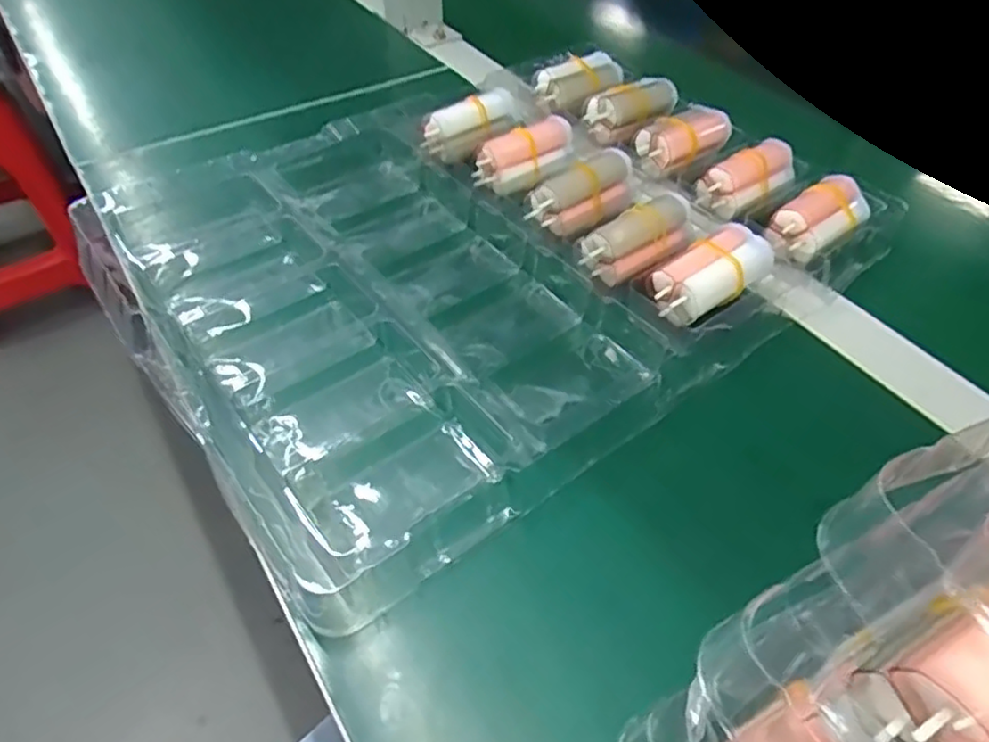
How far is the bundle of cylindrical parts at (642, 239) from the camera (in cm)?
37.0
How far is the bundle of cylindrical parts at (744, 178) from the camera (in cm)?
41.6
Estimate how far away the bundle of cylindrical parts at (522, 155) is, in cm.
42.2
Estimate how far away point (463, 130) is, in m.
0.43
